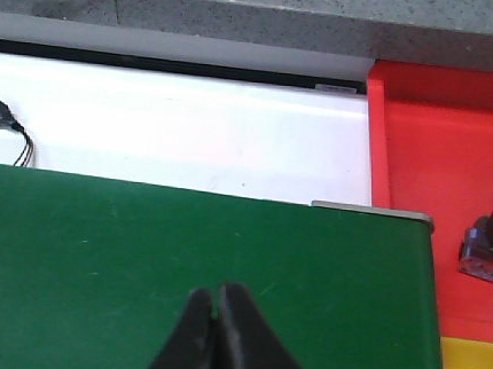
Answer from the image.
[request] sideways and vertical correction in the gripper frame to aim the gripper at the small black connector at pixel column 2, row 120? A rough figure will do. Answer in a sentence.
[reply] Move the gripper 0.18 m to the left and 0.05 m down.
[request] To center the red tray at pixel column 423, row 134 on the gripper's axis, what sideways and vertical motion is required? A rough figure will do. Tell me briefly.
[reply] Move 0.18 m to the right and 0.06 m down.
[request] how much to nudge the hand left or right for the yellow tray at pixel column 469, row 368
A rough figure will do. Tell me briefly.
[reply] It comes to 0.16 m to the right.
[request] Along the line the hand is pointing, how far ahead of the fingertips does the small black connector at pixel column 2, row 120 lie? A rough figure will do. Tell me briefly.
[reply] 0.37 m or so.
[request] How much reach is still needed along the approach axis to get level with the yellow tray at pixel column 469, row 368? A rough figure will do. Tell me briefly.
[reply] It's 0.20 m.
